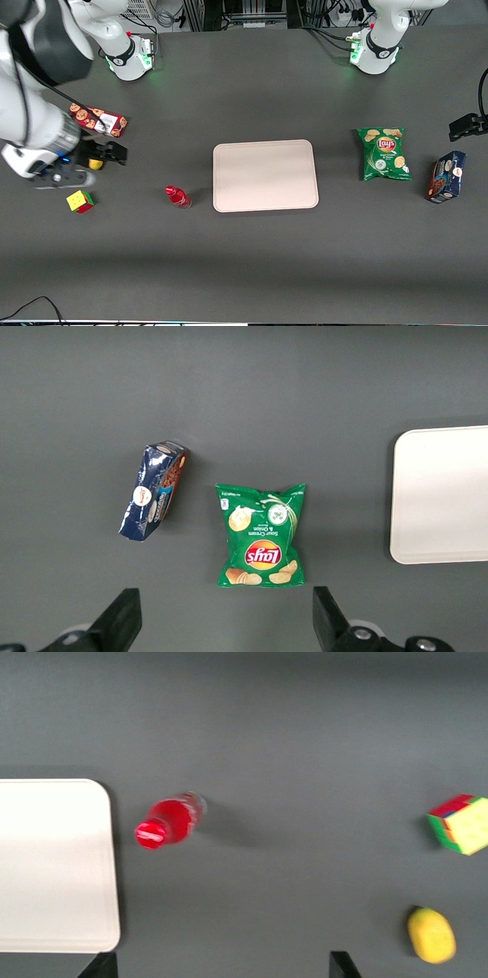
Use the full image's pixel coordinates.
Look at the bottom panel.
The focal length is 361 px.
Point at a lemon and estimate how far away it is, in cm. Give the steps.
Pixel: (431, 934)
Opposite edges: (422, 907), (441, 964)
Apparent span = √((441 − 422)² + (964 − 907)²) = 60 px
Actual span ≈ 8.0 cm
Depth = focal length × actual span / apparent span = 361 × 8.0 / 60 = 48.1 cm
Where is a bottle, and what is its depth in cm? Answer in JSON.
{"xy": [168, 820], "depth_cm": 34.8}
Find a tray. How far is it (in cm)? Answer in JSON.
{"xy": [24, 865], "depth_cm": 52.8}
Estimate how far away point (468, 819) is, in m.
0.441
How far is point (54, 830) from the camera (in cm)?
51.8
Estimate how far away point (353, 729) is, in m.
0.483
